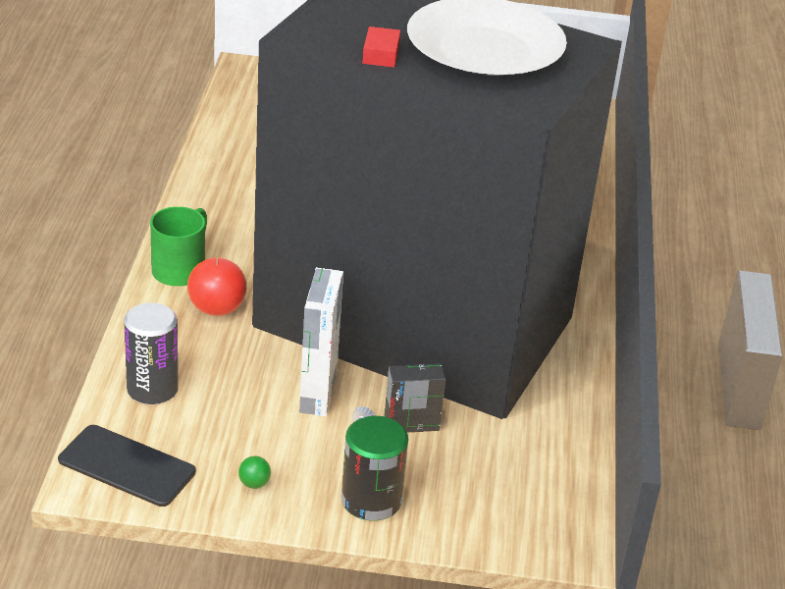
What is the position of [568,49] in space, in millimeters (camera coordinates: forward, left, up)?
(1941, -217, 301)

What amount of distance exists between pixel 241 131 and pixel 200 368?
0.595 meters

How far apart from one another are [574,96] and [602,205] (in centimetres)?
63.4

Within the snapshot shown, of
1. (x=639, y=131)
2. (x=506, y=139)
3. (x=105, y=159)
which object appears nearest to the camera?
(x=506, y=139)

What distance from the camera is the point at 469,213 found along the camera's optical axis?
1898mm

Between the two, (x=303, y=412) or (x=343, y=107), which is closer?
(x=343, y=107)

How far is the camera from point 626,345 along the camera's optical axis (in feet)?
6.752

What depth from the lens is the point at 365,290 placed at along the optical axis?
2.039 meters

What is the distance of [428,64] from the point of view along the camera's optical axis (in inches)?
74.30

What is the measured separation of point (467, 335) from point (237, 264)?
431mm

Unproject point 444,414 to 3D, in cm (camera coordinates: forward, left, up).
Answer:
(205.4, -6.8, -15.6)

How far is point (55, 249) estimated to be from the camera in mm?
3639

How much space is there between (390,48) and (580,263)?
0.470 m

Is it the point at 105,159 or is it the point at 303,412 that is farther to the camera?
the point at 105,159

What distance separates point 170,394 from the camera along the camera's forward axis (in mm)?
2027

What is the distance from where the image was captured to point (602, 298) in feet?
7.468

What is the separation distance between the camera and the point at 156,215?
2.218 m
